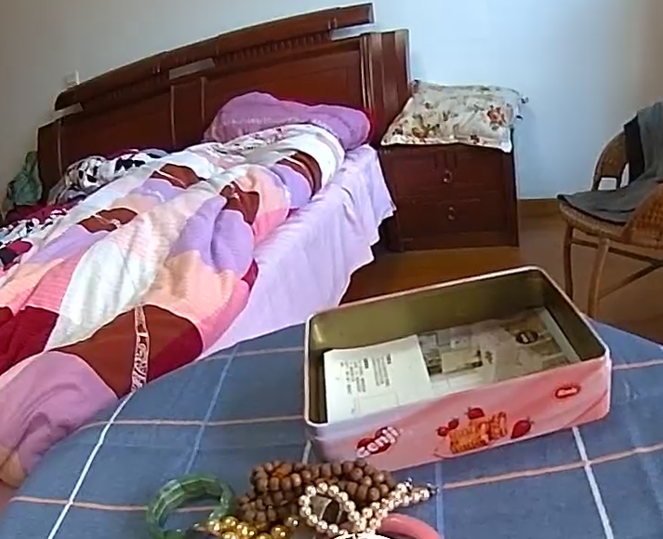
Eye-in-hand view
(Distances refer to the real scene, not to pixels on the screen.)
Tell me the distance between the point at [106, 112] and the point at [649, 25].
260.7 centimeters
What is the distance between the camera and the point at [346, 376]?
45.1 centimeters
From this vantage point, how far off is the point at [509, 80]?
235.0 centimeters
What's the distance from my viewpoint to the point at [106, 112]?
275.7 centimeters
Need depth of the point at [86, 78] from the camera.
289.7 centimeters
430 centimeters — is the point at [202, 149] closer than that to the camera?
yep
